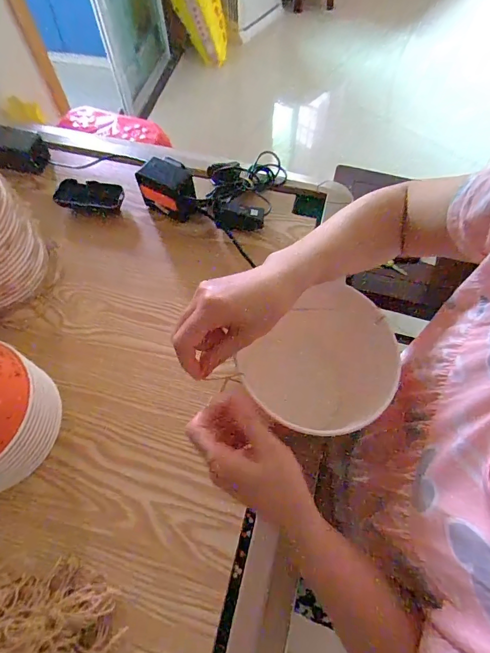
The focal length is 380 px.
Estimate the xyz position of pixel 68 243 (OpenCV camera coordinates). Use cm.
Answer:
(-27.3, -12.8, 58.2)

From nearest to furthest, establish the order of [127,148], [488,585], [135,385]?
[488,585]
[135,385]
[127,148]

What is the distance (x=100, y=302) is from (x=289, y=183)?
37.3 centimetres

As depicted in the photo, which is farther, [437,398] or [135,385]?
[135,385]

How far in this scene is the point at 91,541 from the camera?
1.323 feet

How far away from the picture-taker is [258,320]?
32.2 cm

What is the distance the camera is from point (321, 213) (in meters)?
0.620

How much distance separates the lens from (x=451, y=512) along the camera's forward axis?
275 mm

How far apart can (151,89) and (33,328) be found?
2005 mm

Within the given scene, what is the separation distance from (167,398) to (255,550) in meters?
0.198

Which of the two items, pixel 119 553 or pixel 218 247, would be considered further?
pixel 218 247

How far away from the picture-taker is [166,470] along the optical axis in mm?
435

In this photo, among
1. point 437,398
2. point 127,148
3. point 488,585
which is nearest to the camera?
point 488,585

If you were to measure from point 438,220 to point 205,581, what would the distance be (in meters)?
0.440

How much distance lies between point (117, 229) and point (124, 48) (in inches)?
68.52

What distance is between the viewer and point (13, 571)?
0.382 metres

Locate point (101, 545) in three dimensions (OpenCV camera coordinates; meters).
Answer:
(-0.153, 0.233, 0.401)

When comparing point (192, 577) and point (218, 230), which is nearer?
point (192, 577)

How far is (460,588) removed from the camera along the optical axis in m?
0.255

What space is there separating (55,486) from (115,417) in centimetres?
9.6

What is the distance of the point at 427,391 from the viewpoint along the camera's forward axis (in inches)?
13.79

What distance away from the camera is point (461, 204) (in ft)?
1.118

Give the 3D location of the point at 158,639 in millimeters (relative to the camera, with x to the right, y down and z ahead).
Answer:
(-84, 305, 366)
